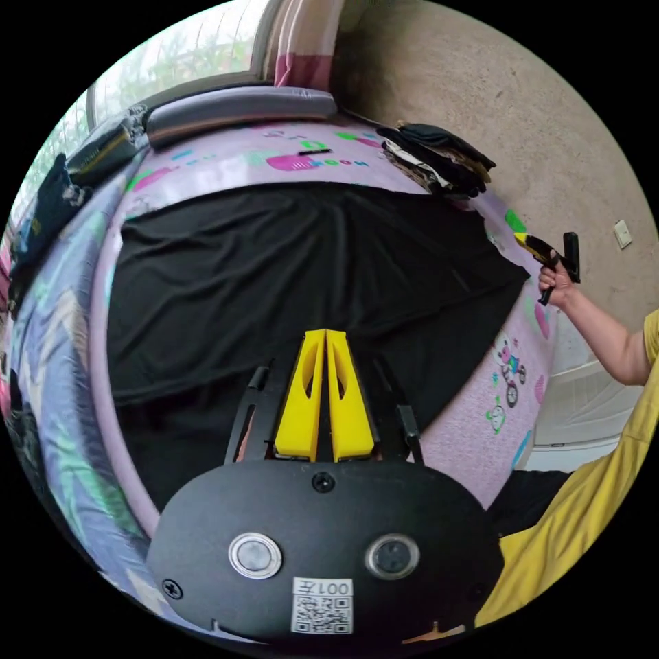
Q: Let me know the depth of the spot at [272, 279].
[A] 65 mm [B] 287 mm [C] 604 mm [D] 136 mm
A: B
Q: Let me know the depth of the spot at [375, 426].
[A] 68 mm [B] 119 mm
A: A
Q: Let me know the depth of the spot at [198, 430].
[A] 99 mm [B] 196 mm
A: B
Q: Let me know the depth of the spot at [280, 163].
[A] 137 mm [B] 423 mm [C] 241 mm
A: B
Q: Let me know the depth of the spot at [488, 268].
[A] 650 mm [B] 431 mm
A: B
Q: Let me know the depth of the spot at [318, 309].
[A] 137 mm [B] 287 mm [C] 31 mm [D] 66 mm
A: B
